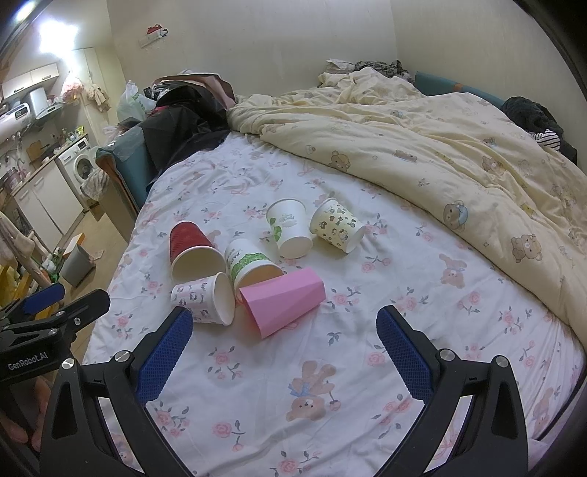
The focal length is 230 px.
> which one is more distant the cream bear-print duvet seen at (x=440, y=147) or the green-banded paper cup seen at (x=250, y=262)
The cream bear-print duvet.
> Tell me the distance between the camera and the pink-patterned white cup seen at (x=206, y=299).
About 253 mm.
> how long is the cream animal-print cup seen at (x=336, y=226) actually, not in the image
About 85 mm.
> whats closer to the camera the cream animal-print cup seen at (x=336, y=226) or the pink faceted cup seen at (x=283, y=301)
The pink faceted cup.
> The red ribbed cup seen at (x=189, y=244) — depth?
About 300 mm.
